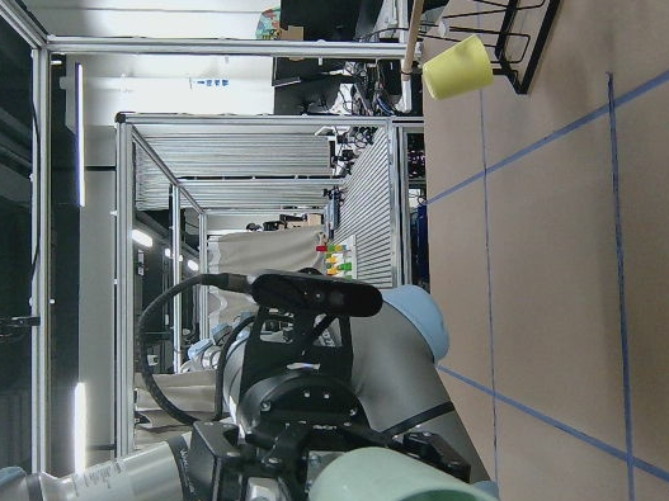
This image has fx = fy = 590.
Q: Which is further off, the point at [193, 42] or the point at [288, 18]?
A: point at [288, 18]
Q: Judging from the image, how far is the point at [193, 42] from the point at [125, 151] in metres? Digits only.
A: 0.78
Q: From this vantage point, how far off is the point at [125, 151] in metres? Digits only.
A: 2.05
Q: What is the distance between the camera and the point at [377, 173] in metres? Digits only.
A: 2.32
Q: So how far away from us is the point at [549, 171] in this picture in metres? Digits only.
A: 0.83
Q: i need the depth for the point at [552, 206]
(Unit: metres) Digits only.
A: 0.82
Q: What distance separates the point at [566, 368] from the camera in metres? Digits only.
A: 0.79
